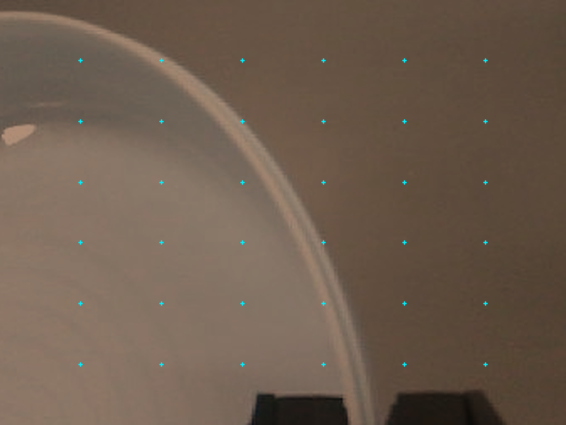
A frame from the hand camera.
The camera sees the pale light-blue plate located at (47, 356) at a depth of 17 cm.
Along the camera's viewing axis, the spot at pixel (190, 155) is 15 cm out.
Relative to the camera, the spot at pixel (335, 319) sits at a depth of 12 cm.
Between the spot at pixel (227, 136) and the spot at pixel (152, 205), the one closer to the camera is the spot at pixel (227, 136).
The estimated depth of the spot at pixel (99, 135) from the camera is 16 cm.
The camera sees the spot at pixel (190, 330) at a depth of 15 cm.
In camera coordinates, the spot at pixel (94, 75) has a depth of 16 cm.
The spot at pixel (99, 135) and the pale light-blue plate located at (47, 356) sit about 5 cm from each other.
